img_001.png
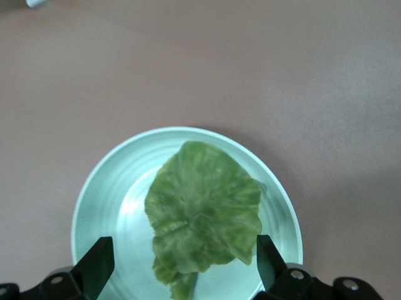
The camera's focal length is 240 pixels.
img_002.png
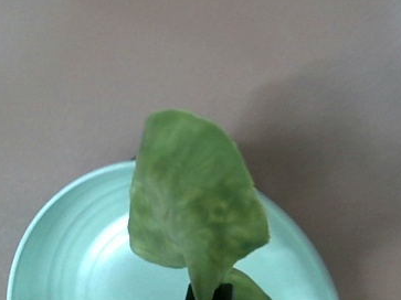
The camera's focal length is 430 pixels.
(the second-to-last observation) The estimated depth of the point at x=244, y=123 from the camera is 0.218 m.
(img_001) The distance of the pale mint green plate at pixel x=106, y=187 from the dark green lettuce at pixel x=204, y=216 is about 0.096 m.
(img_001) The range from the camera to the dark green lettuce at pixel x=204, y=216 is 0.197 m.
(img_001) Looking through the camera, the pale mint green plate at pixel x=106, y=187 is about 0.224 m away.
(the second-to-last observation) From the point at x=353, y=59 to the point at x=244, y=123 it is 0.104 m.
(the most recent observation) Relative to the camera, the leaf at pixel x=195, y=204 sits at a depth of 0.149 m.
